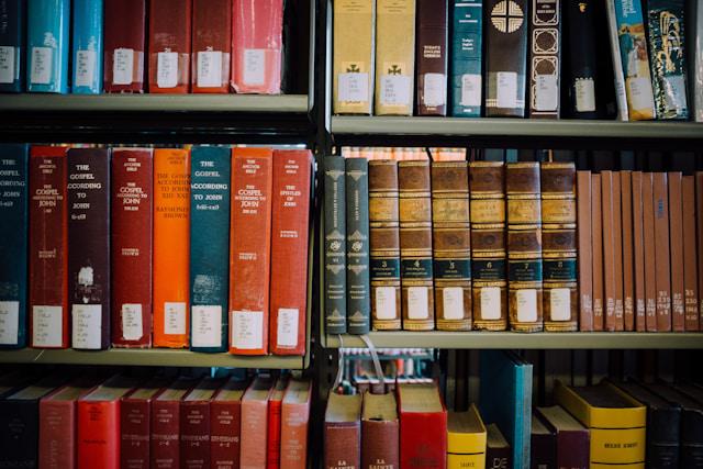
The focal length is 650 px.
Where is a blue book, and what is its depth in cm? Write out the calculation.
Pixel: (210, 247)
Endpoints: (208, 350), (210, 146)
Apparent size = √((210 − 208)² + (350 − 146)²) = 204 px
Real size ≈ 24.3 cm
Depth = focal length × real size ÷ apparent size = 650 × 24.3 ÷ 204 = 77.4 cm
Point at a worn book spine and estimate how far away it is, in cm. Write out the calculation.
Pixel: (385, 245)
Endpoints: (382, 159), (387, 328)
Apparent size = √((387 − 382)² + (328 − 159)²) = 169 px
Real size ≈ 20.8 cm
Depth = focal length × real size ÷ apparent size = 650 × 20.8 ÷ 169 = 80.0 cm
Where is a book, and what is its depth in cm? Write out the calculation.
Pixel: (249, 249)
Endpoints: (247, 353), (252, 148)
Apparent size = √((252 − 247)² + (353 − 148)²) = 205 px
Real size ≈ 24.2 cm
Depth = focal length × real size ÷ apparent size = 650 × 24.2 ÷ 205 = 76.7 cm
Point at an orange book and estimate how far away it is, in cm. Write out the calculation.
Pixel: (171, 247)
Endpoints: (169, 346), (171, 148)
Apparent size = √((171 − 169)² + (346 − 148)²) = 198 px
Real size ≈ 23.7 cm
Depth = focal length × real size ÷ apparent size = 650 × 23.7 ÷ 198 = 77.8 cm
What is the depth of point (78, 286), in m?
0.768
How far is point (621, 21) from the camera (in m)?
0.811
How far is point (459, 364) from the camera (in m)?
0.976
